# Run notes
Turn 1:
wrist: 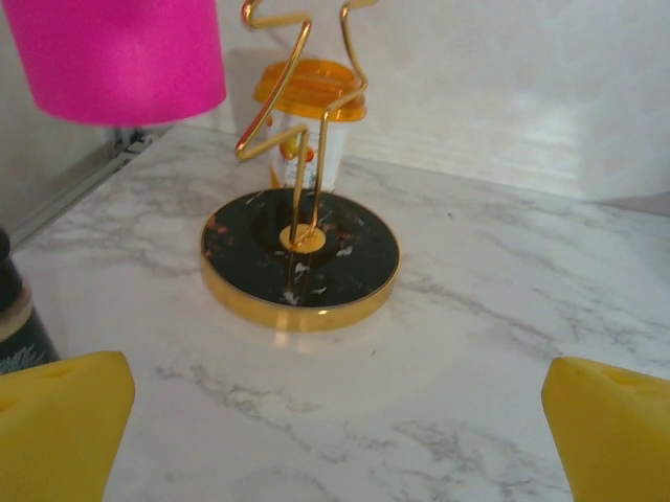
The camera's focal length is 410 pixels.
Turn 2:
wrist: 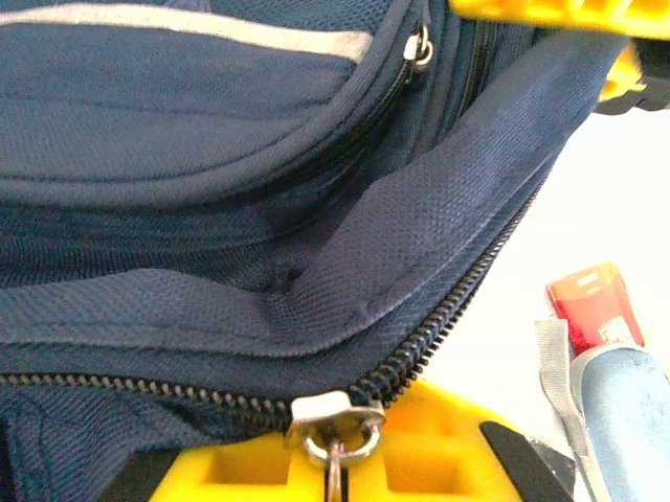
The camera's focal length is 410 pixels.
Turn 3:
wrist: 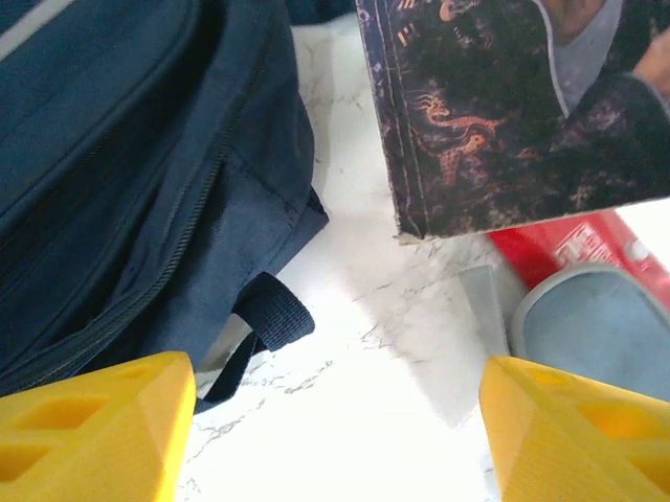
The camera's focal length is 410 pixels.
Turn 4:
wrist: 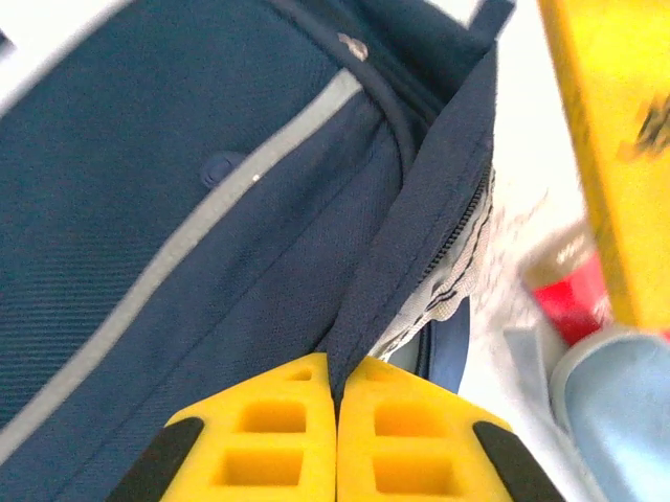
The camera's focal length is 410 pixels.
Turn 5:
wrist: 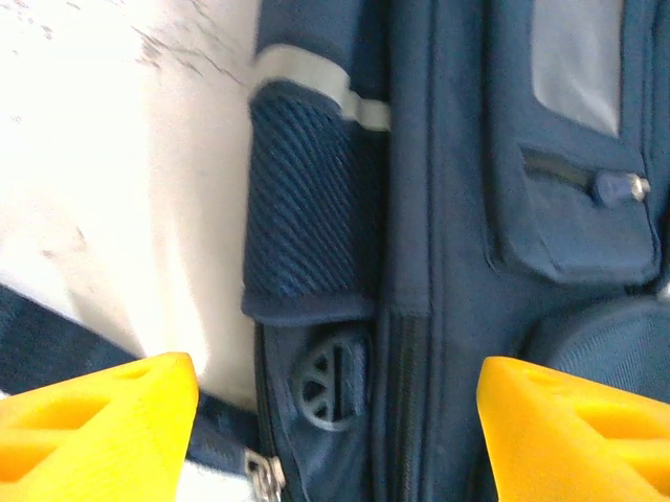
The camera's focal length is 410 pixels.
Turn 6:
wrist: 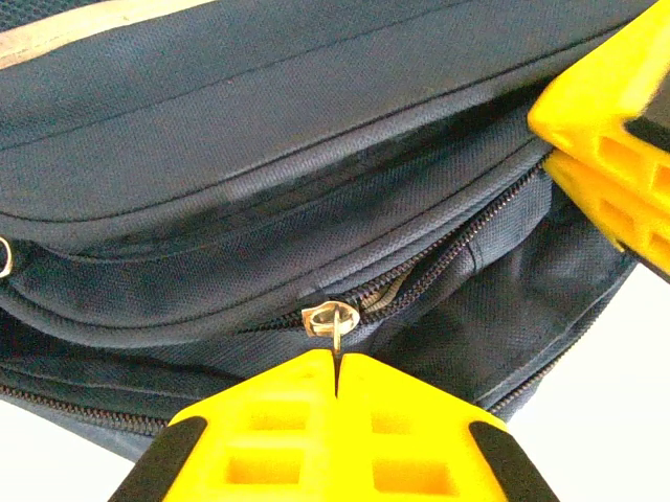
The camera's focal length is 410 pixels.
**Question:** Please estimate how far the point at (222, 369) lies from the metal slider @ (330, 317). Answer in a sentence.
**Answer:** The direct distance between the point at (222, 369) and the metal slider @ (330, 317) works out to 1.5 inches.

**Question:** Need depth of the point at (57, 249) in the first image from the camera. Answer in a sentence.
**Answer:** The camera sees the point at (57, 249) in the first image at a depth of 12.0 inches.

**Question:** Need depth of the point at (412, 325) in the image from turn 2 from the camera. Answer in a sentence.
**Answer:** The distance between the camera and the point at (412, 325) in the image from turn 2 comes out to 2.9 inches.

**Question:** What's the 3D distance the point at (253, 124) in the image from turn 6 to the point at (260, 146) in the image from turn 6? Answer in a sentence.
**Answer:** Taking depth into account, the point at (253, 124) in the image from turn 6 and the point at (260, 146) in the image from turn 6 are 0.3 inches apart.

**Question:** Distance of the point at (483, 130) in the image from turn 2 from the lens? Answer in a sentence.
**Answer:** The point at (483, 130) in the image from turn 2 appears at a camera distance of 3.4 inches.

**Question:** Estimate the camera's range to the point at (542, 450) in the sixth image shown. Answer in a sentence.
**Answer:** The point at (542, 450) in the sixth image shown lies at roughly 7.8 inches from the camera.

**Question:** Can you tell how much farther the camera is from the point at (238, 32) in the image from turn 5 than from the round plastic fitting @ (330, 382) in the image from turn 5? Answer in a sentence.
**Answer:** The depth gap between the round plastic fitting @ (330, 382) in the image from turn 5 and the farther point at (238, 32) in the image from turn 5 is 1.1 inches.

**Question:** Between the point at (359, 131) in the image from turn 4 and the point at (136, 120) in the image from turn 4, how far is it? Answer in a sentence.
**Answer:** The distance separating the point at (136, 120) in the image from turn 4 and the point at (359, 131) in the image from turn 4 is roughly 4.5 inches.

